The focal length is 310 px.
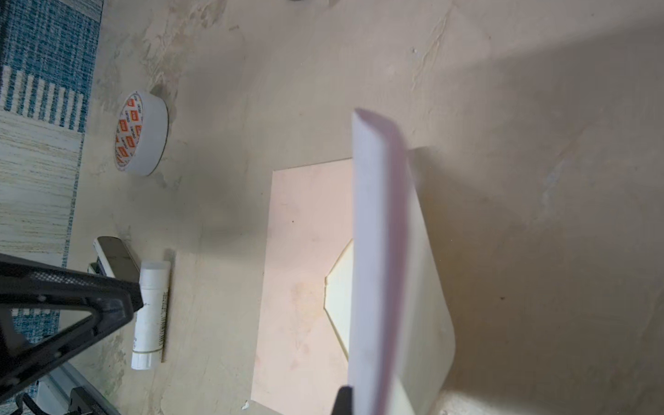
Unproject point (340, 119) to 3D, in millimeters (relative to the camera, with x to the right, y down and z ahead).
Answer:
(6, -54, 213)

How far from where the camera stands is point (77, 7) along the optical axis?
25.53 inches

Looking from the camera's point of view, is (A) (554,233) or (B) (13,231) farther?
(B) (13,231)

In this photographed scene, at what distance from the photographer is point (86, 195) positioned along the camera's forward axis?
1.766 feet

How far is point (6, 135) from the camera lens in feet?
1.876

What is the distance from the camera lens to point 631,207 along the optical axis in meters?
0.111

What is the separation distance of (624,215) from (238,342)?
250 mm

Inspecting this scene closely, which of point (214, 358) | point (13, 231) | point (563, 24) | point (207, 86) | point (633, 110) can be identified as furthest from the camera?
point (13, 231)

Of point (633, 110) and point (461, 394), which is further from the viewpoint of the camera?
point (461, 394)

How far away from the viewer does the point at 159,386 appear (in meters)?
0.314

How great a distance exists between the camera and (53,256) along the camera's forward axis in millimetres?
610

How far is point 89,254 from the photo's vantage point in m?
0.495

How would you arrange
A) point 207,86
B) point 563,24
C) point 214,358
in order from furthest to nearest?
point 207,86 → point 214,358 → point 563,24

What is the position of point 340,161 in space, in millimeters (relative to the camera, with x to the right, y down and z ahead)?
(6, -28, 208)

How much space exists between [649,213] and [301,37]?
0.773 ft

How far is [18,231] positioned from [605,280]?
31.30 inches

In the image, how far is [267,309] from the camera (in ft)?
0.755

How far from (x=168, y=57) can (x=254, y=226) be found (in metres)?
0.270

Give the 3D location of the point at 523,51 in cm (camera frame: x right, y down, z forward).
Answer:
(9.1, -6.9, 14.6)

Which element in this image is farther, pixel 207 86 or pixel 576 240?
pixel 207 86

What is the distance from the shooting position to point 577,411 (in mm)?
111

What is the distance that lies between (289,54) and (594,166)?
218 mm

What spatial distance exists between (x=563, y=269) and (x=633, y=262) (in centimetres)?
2.2
